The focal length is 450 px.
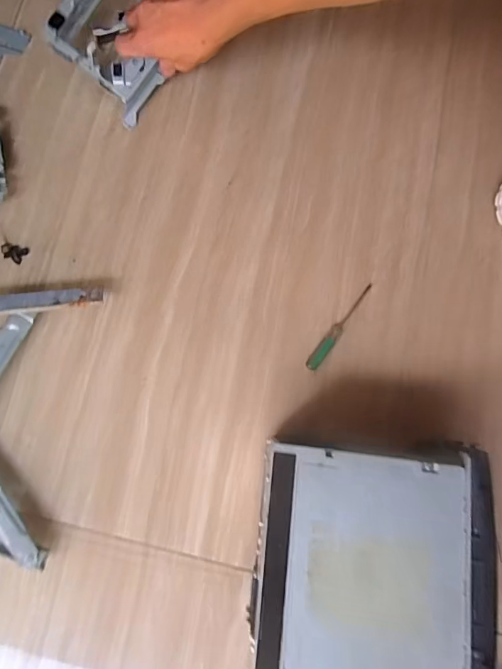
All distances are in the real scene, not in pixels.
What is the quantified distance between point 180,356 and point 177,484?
0.137 meters

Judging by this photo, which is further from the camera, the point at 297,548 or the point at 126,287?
the point at 126,287

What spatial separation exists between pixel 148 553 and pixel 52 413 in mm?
179

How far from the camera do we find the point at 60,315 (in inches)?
19.20

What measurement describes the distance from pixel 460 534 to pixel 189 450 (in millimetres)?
258

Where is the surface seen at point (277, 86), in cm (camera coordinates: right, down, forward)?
(3.2, -31.4, 55.8)

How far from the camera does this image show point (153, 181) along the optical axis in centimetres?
52.9

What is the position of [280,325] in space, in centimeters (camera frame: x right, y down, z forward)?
(3.1, -1.1, 50.8)

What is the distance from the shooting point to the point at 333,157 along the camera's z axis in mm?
534

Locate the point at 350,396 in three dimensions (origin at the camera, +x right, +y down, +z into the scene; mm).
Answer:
(105, 67, 504)

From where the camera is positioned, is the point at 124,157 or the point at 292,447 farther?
the point at 124,157

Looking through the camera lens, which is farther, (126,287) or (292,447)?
(126,287)

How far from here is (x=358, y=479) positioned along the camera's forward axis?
0.392 m

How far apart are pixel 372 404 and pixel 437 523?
143 millimetres

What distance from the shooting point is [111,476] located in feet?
1.576

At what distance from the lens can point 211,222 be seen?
522 millimetres

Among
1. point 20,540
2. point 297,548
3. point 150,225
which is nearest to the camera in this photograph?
point 297,548

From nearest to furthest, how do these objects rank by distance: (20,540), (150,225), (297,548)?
1. (297,548)
2. (20,540)
3. (150,225)

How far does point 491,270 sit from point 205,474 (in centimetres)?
39.9

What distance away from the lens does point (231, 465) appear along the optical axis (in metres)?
0.492

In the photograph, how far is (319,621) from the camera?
1.224 ft

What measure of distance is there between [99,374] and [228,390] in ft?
0.473

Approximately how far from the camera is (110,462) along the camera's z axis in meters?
0.480
